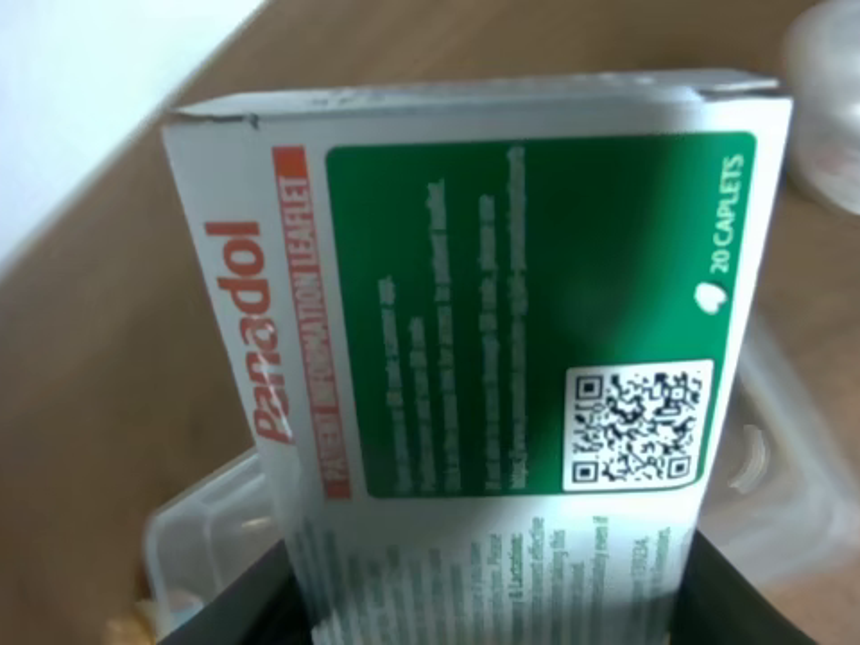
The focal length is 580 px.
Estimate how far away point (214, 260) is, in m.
0.051
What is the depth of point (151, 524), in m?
0.462
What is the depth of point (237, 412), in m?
0.432
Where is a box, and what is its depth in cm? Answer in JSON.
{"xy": [477, 240], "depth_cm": 4.8}
